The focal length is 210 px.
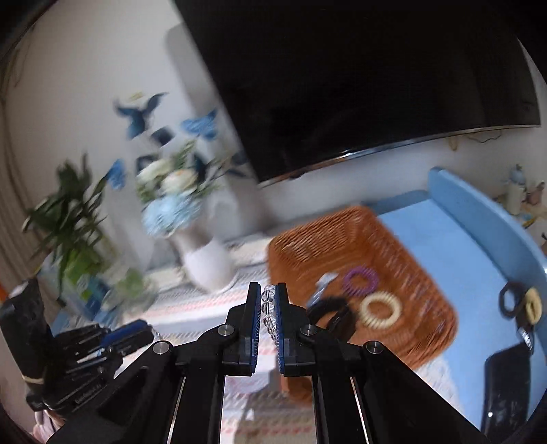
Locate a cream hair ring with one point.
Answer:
(380,310)

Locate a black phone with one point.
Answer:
(506, 389)

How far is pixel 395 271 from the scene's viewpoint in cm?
24.8

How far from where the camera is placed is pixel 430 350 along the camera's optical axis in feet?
0.42

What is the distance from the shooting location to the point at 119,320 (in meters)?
0.47

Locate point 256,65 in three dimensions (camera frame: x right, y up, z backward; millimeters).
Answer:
(-19, 247, -237)

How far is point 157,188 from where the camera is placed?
0.34m

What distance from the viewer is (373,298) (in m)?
0.25

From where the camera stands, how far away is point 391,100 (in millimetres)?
244

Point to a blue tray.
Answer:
[461,246]

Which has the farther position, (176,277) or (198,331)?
(176,277)

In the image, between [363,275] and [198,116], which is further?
[198,116]

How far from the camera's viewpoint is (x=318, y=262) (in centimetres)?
36.5

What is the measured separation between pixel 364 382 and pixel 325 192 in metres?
0.44

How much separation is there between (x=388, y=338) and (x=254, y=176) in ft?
1.02

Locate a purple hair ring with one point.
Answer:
(360, 281)

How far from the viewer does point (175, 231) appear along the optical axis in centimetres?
32.7

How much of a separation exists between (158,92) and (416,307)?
59.6 cm

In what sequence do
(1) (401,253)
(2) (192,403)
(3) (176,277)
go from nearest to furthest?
(2) (192,403) < (1) (401,253) < (3) (176,277)

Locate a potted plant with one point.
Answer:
(68, 218)

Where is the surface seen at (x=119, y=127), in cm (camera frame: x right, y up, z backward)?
(-37.5, 26.5, -37.8)

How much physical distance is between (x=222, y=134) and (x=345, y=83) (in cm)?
26.2

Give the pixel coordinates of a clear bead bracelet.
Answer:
(268, 308)
